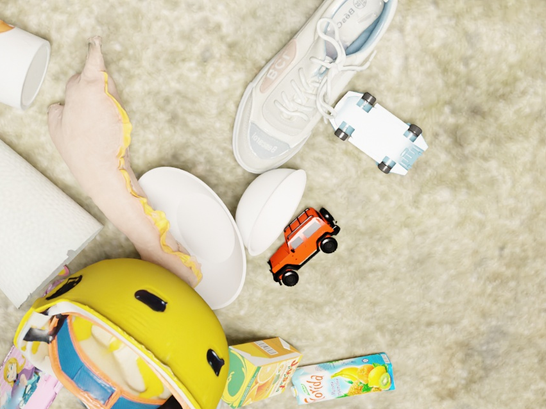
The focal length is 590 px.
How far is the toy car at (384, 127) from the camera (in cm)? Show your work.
Edges: (337, 101), (415, 161)
Physical span: about 11.0 cm
Span in pixels = sqrt((415 - 337)^2 + (161 - 101)^2) = 98 px
Distance = focal length * physical span / span in pixels = 590 * 11.0 / 98 = 66.2 cm
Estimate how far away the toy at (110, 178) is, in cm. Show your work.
Edges: (88, 42), (196, 285)
Physical span: about 28.5 cm
Span in pixels = sqrt((196 - 88)^2 + (285 - 42)^2) = 266 px
Distance = focal length * physical span / span in pixels = 590 * 28.5 / 266 = 63.2 cm
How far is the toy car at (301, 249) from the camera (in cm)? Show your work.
Edges: (270, 271), (333, 218)
Physical span: about 9.7 cm
Span in pixels = sqrt((333 - 270)^2 + (271 - 218)^2) = 82 px
Distance = focal length * physical span / span in pixels = 590 * 9.7 / 82 = 69.8 cm
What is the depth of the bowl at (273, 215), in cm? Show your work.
Edges: (304, 171), (249, 253)
Physical span: about 11.2 cm
Span in pixels = sqrt((304 - 249)^2 + (253 - 171)^2) = 99 px
Distance = focal length * physical span / span in pixels = 590 * 11.2 / 99 = 66.7 cm
